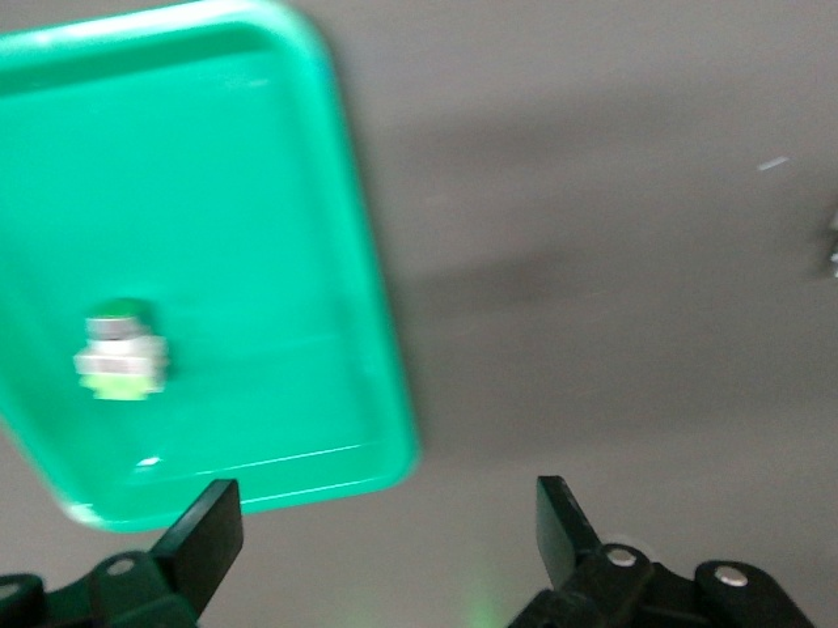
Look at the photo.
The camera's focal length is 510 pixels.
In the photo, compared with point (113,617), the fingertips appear higher.
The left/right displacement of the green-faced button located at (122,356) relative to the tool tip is 18.2cm to the left.
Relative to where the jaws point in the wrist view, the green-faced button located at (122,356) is 2.5cm up.
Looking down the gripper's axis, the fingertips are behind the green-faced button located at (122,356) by 16.1cm.
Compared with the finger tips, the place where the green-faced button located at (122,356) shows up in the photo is higher.
